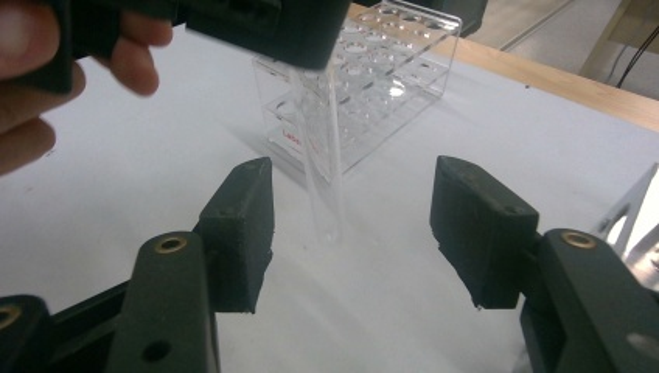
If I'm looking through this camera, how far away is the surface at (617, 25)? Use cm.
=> Around 114.6 cm.
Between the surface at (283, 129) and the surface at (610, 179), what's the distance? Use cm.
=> Best guess: 25.1 cm.
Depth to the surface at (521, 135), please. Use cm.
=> Roughly 28.9 cm.
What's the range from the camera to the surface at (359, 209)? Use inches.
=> It's roughly 9.3 in from the lens.
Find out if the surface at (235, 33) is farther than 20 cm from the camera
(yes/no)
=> No
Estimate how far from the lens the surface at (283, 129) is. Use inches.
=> That's 10.4 in.
